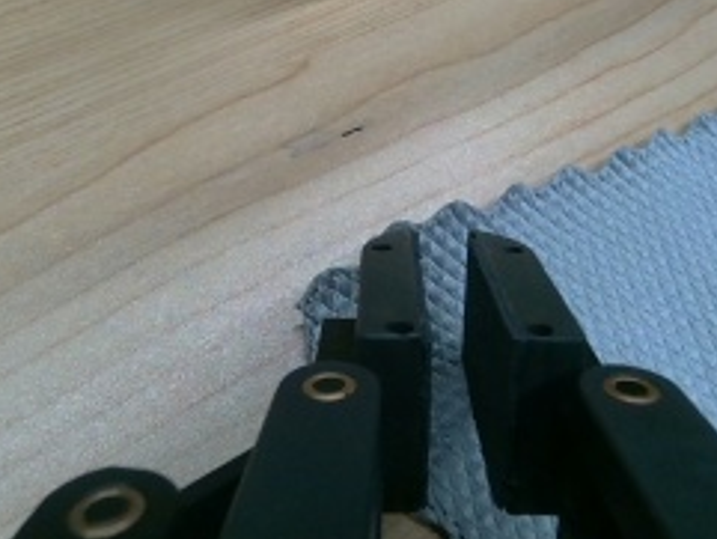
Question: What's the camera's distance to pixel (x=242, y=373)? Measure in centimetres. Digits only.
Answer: 10.7

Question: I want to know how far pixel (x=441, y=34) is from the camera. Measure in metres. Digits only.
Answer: 0.151

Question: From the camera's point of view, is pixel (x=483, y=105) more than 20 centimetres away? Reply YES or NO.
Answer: NO

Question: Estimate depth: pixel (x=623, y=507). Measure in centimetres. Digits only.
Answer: 5.7

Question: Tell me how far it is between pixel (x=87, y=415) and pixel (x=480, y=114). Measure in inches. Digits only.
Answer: 3.8

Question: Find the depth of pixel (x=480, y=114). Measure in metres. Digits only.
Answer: 0.140

